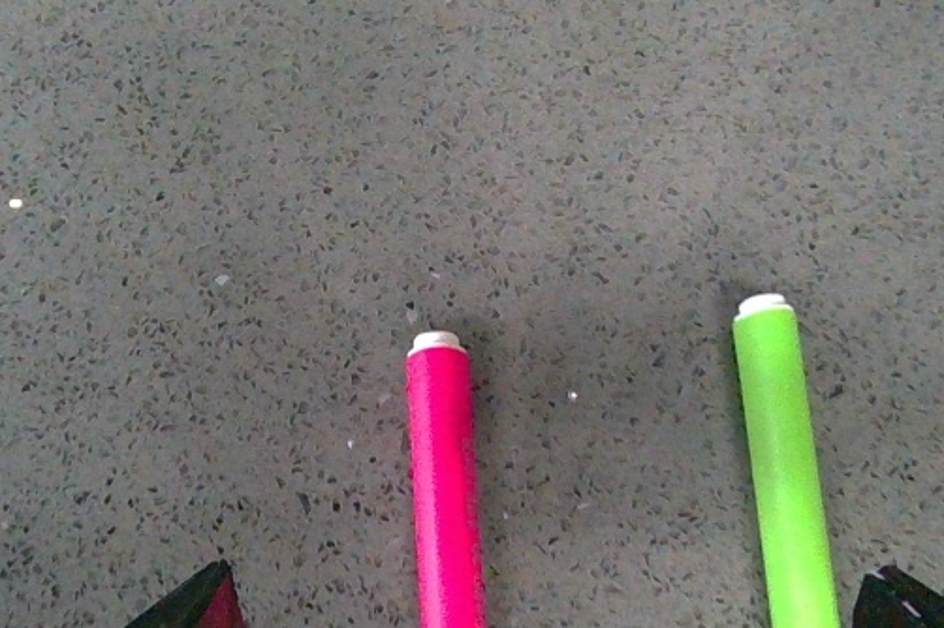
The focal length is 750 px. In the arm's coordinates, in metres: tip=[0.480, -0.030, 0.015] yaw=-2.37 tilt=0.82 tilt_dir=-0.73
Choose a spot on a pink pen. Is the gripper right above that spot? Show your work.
Pink pen: at (446, 540)
Where the gripper would land: (530, 612)
Gap right in the picture ~ -0.019 m
Gap up in the picture ~ 0.016 m
Picture right, in the arm's axes = (cos(yaw), sin(yaw)) = (cos(-2.37), sin(-2.37)) = (-0.717, -0.697)
Picture up, in the arm's axes = (-sin(yaw), cos(yaw)) = (0.697, -0.717)
Move = gap right * picture right + gap up * picture up = -0.019 * (-0.717, -0.697) + 0.016 * (0.697, -0.717) = (0.025, 0.002) m
Target = tip + move = (0.480, -0.030) + (0.025, 0.002) = (0.505, -0.028) m
Length of the move = sqrt(0.025**2 + 0.002**2) = 0.025 m
Lined up (within 0.02 m)? 0.025 >= 0.02, so no
